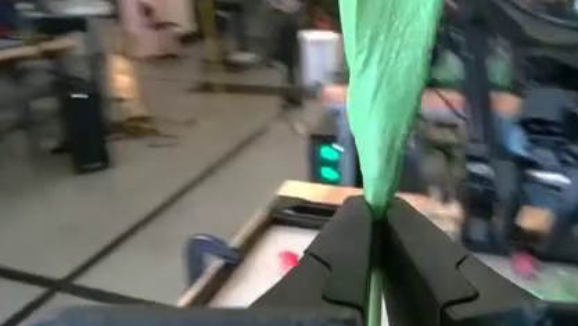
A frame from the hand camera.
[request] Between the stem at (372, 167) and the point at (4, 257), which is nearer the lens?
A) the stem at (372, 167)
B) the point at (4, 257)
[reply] A) the stem at (372, 167)
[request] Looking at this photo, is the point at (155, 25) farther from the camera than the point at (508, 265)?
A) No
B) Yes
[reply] B) Yes
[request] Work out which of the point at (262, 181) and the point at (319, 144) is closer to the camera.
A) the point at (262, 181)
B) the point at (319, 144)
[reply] B) the point at (319, 144)
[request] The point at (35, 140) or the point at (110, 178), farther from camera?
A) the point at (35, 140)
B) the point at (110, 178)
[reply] A) the point at (35, 140)
